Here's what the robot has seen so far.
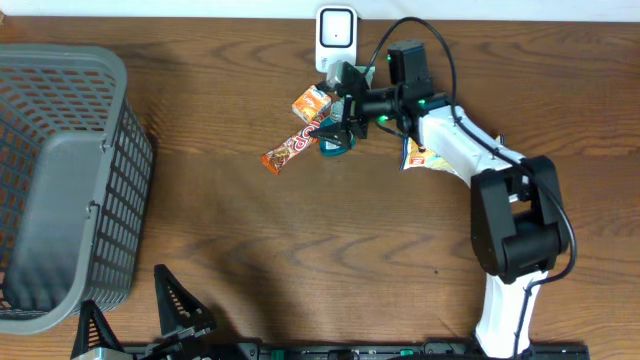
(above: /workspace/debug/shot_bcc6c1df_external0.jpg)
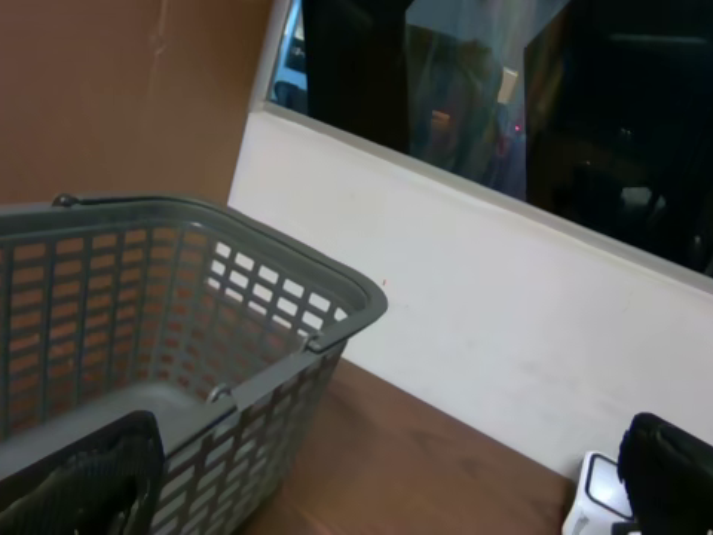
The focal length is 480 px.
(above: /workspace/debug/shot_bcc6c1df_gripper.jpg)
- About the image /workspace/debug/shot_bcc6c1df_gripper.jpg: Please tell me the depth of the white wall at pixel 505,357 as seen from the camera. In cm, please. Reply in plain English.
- Approximately 76.9 centimetres.
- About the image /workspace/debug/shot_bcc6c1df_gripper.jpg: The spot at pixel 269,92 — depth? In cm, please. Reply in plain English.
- Maybe 90.1 centimetres.
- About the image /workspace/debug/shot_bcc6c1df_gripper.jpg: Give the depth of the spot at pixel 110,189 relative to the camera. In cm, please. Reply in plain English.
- The spot at pixel 110,189 sits about 68.3 centimetres away.
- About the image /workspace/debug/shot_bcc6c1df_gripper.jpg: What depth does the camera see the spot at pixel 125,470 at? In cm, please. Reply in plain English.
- Close to 9.0 centimetres.
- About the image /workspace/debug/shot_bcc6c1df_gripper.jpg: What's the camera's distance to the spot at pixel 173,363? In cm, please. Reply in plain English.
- I'd estimate 60.7 centimetres.
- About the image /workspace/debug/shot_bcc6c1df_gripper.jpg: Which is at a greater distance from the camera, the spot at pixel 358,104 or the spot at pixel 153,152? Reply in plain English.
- Probably the spot at pixel 358,104.
